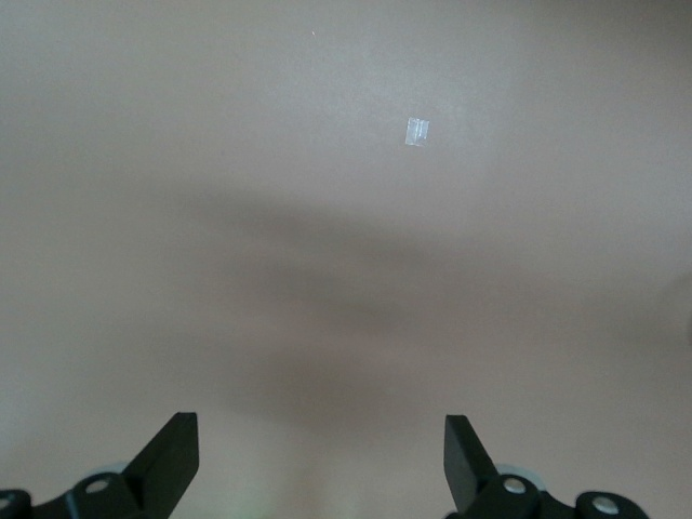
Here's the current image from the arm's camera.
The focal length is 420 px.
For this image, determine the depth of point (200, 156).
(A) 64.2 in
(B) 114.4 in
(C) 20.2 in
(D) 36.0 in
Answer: (C) 20.2 in
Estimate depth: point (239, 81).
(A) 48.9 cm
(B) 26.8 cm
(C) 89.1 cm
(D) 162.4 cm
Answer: (A) 48.9 cm
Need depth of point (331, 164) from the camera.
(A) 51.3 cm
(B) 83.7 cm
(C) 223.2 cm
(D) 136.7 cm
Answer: (A) 51.3 cm
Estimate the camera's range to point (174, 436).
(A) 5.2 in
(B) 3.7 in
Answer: (A) 5.2 in
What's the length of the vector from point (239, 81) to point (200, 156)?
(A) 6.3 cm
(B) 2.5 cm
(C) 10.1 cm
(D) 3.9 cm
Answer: (C) 10.1 cm
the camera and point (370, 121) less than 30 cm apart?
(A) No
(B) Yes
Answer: (A) No
